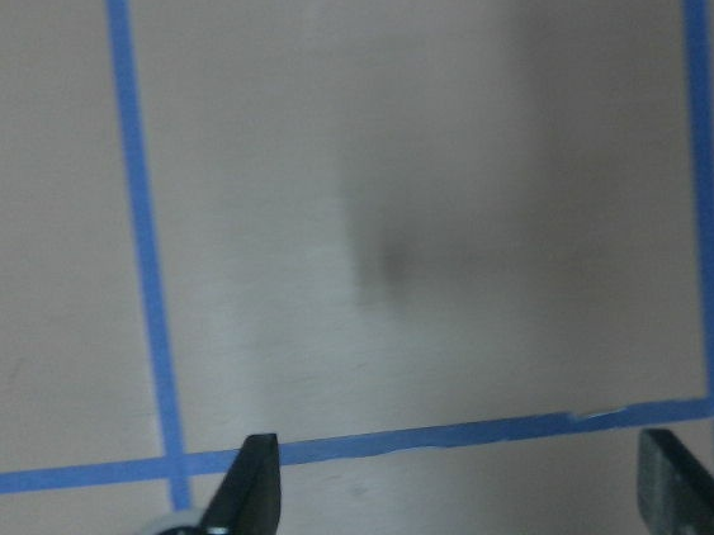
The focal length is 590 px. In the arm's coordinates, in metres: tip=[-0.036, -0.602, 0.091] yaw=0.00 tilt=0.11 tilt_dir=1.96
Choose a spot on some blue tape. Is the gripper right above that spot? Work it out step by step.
Blue tape: at (142, 225)
Spot straight below the gripper: (449, 360)
Error right in the image ≈ -0.134 m
Error up in the image ≈ 0.064 m
Image right, in the arm's axes = (cos(yaw), sin(yaw)) = (cos(0.00), sin(0.00)) = (1.000, 0.000)
Image up, in the arm's axes = (-sin(yaw), cos(yaw)) = (0.000, 1.000)
Move = error right · image right + error up · image up = -0.134 · (1.000, 0.000) + 0.064 · (0.000, 1.000) = (-0.134, 0.064) m
Goal = tip + move = (-0.036, -0.602) + (-0.134, 0.064) = (-0.170, -0.538) m
Distance to move = √((-0.134)² + 0.064²) = 0.148 m
Lined up (within 0.02 m)? 0.148 ≥ 0.02, so no
